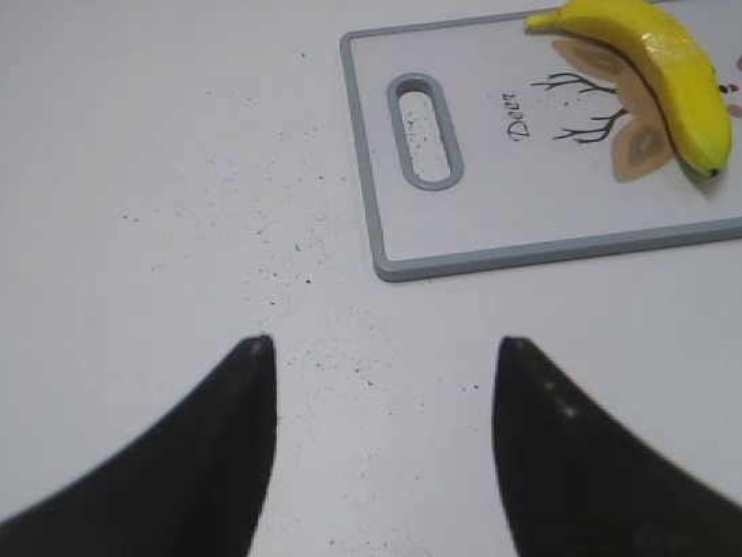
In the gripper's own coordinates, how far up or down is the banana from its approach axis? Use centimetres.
It's 0.5 cm up.
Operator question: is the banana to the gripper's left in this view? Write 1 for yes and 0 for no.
0
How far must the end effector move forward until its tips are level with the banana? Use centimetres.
34.0 cm more.
